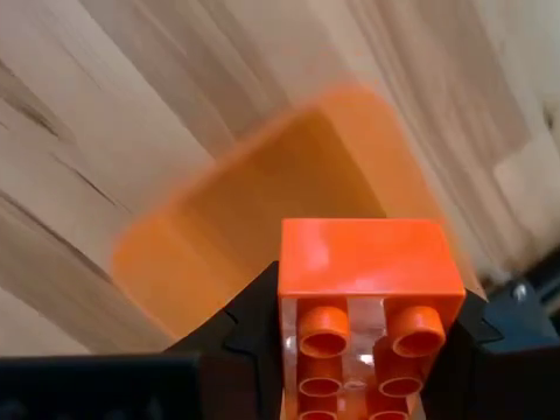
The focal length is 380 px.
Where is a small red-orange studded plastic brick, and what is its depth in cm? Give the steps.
Location: (373, 292)
Edges: (281, 319), (454, 319)
Size in the image = 454 − 281 = 173 px
Physical size ≈ 3.2 cm
Depth = focal length × physical size / size in the image = 380 × 3.2 / 173 = 7.0 cm
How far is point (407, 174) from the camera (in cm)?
23.0
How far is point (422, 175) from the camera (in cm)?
23.3
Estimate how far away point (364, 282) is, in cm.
6.7
